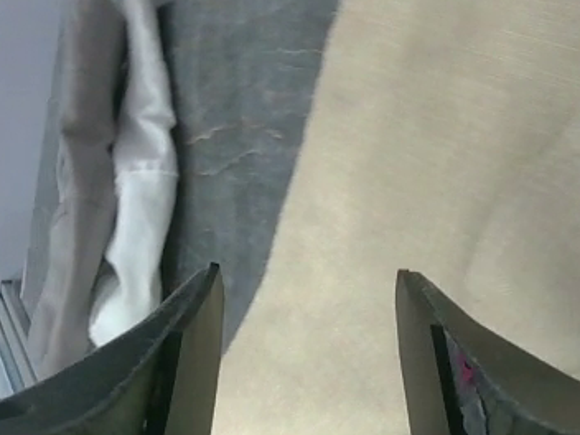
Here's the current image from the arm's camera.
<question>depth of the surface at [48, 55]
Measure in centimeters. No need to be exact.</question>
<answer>The depth is 68 centimeters.</answer>
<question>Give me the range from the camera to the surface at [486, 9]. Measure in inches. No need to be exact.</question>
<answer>The camera is 8 inches from the surface at [486, 9].</answer>
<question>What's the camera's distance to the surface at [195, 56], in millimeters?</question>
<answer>It's about 380 millimeters away.</answer>
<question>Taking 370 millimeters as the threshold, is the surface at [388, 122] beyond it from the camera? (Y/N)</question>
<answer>N.</answer>
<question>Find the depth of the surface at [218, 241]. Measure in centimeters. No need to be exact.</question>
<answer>Its depth is about 35 centimeters.</answer>
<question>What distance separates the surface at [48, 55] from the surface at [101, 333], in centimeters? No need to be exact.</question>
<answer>About 39 centimeters apart.</answer>
